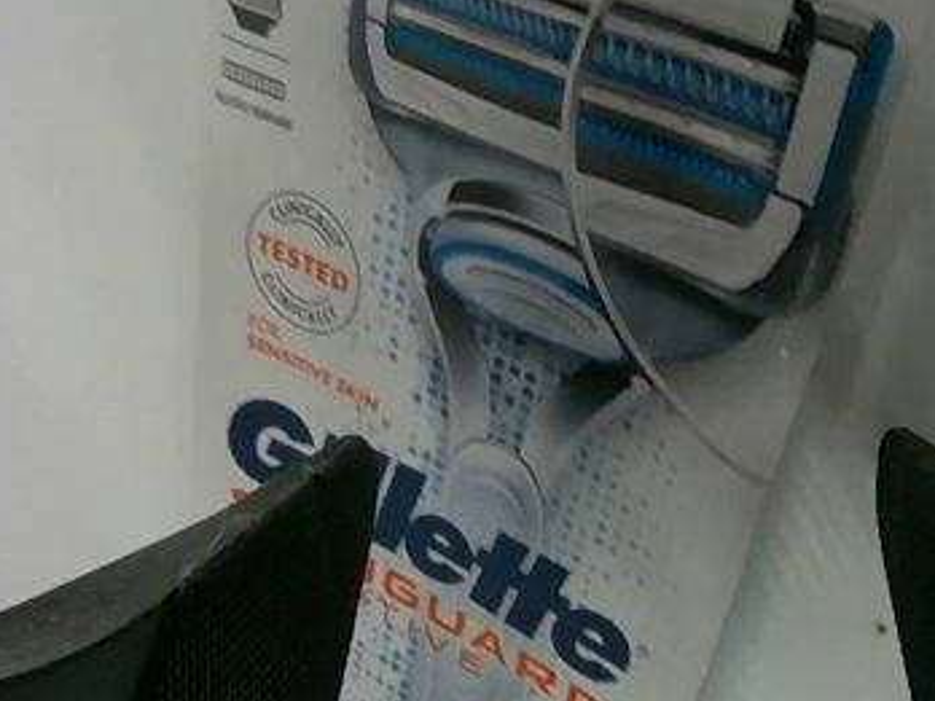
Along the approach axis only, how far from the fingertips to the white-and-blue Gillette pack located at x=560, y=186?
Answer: 0.04 m.
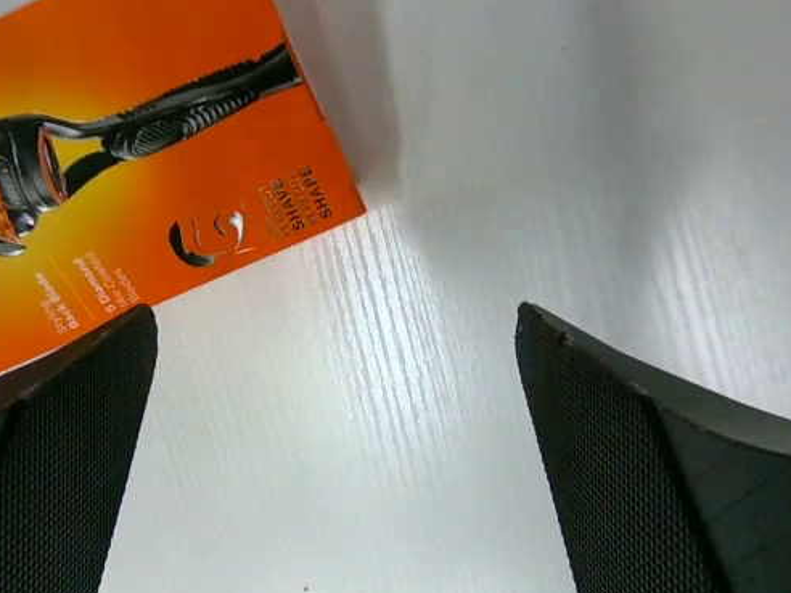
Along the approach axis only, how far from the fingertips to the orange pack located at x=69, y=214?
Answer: 0.05 m.
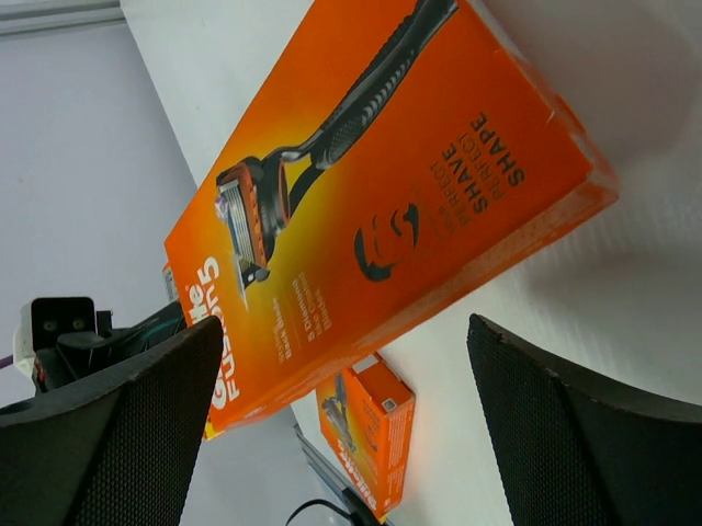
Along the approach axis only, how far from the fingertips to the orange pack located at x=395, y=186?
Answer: 0.01 m.
